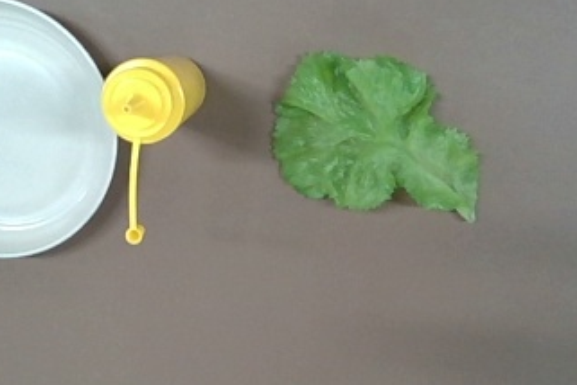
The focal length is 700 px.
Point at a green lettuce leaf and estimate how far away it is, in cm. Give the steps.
Location: (360, 139)
Edges: (276, 124), (469, 142)
Size in pixels = √((469 − 276)² + (142 − 124)²) = 194 px
True size ≈ 14.2 cm
Depth = focal length × true size ÷ size in pixels = 700 × 14.2 ÷ 194 = 51.2 cm
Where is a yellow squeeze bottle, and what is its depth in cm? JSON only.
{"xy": [151, 96], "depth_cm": 37.9}
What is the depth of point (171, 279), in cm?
56.7
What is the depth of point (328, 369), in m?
0.57
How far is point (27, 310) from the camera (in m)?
0.59
